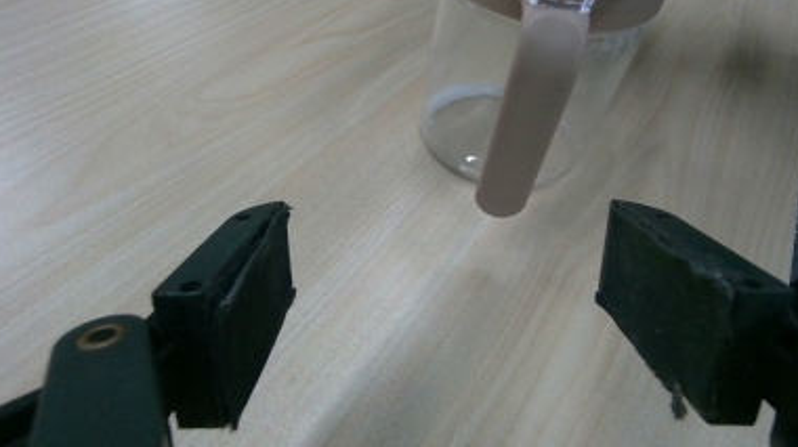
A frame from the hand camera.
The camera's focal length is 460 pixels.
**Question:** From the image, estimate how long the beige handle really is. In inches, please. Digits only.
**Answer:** 2.6

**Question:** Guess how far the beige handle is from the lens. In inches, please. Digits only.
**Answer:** 4.7

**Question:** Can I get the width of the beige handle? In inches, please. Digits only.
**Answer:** 0.7

